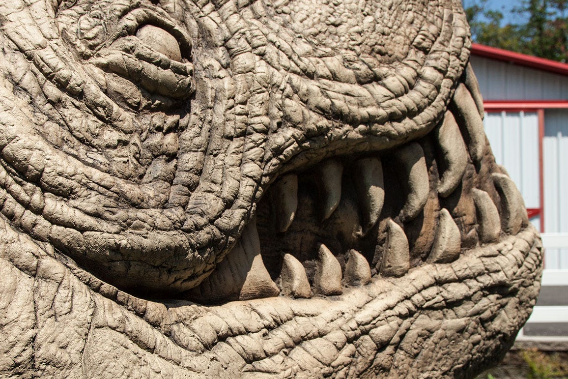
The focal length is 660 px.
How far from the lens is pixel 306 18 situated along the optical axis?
128 cm

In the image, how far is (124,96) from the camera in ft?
3.45

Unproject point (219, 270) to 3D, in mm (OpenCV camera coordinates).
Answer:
(-118, 148, 1186)

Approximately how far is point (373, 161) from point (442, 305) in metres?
0.33

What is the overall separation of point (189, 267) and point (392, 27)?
678 mm

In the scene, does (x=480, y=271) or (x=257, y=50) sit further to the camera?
(x=480, y=271)

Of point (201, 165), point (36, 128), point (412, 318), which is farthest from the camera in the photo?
point (412, 318)

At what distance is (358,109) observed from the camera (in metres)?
1.25

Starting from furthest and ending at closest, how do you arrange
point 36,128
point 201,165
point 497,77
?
1. point 497,77
2. point 201,165
3. point 36,128

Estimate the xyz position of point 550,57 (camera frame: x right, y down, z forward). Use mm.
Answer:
(8798, -4341, 22282)

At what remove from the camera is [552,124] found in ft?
31.6

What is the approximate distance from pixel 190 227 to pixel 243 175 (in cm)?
14

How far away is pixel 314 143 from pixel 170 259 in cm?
36

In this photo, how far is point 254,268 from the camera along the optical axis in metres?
1.22

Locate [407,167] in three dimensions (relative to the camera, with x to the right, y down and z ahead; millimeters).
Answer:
(258, -44, 1389)

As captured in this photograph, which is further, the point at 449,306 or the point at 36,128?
the point at 449,306

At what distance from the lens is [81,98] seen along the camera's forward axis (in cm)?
99

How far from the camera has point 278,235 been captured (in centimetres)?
130

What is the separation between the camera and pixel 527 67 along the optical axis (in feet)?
31.3

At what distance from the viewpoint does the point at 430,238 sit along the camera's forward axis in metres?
1.43

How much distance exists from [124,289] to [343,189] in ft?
1.76

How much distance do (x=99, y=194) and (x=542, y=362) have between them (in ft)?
12.1
